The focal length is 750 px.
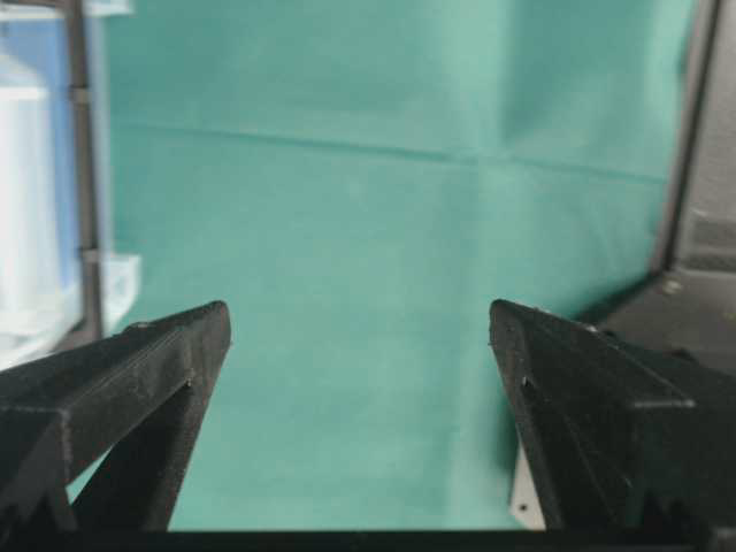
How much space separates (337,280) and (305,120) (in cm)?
8.6

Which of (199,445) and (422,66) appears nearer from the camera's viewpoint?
(422,66)

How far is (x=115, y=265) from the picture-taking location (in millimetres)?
377

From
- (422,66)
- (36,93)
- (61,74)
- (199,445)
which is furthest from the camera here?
(199,445)

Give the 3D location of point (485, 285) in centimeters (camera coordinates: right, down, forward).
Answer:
(7.4, 0.5, 40.7)

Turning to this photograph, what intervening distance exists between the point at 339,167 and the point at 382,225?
1.51 inches

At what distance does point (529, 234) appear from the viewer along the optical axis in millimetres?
398

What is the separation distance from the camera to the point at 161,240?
400 millimetres

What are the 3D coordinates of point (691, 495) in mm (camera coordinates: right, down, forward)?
(37, 23, 80)

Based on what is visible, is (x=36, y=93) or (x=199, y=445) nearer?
(x=36, y=93)

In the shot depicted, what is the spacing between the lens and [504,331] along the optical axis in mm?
154

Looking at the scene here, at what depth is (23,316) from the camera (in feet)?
0.790

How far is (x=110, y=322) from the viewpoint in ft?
1.252

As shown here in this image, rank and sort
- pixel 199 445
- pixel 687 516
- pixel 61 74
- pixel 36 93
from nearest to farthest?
pixel 687 516, pixel 36 93, pixel 61 74, pixel 199 445

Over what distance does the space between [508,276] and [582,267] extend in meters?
0.039

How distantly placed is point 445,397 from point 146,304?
0.572 feet

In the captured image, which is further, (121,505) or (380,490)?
(380,490)

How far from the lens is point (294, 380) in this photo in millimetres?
425

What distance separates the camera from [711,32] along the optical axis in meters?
0.360

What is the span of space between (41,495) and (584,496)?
0.079 meters

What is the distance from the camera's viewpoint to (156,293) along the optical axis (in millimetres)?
408

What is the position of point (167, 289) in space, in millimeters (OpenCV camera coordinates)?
(-99, 7, 408)

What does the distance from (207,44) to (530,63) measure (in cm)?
16.0
